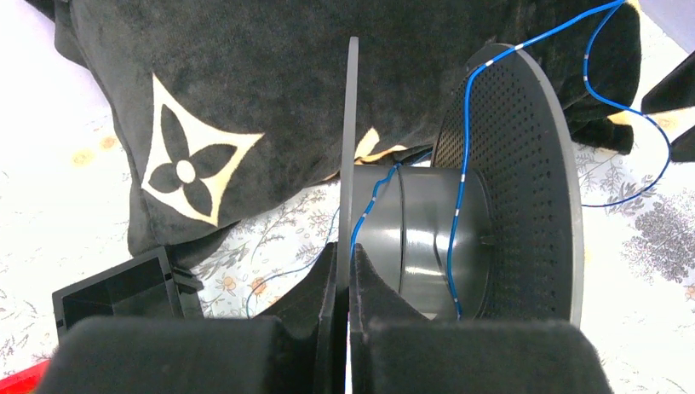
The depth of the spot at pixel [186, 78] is 0.322 m.
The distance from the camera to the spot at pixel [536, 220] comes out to 0.118 m.
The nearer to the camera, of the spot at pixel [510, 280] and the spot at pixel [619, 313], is the spot at pixel [510, 280].
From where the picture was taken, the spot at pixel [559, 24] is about 0.370 m away.
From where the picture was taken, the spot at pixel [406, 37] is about 0.338 m away.
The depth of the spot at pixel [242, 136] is 0.346 m.
